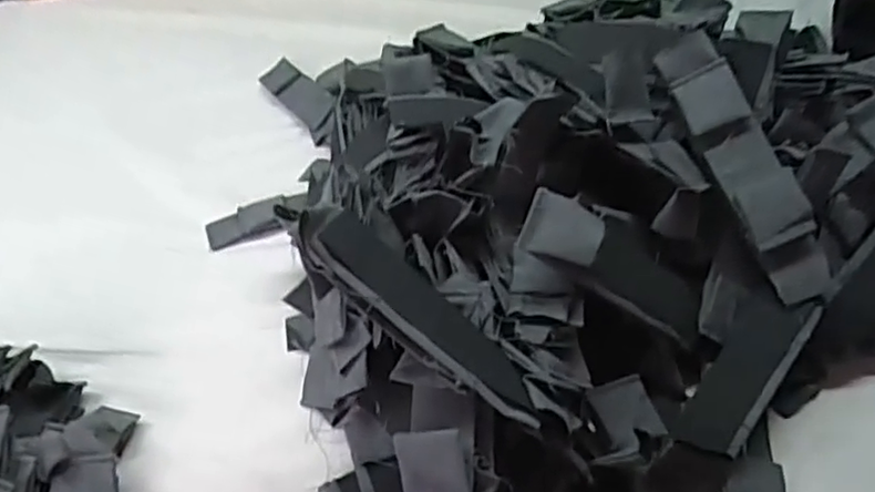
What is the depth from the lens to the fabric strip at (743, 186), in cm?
54.1
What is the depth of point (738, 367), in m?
0.515
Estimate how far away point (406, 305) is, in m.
0.440
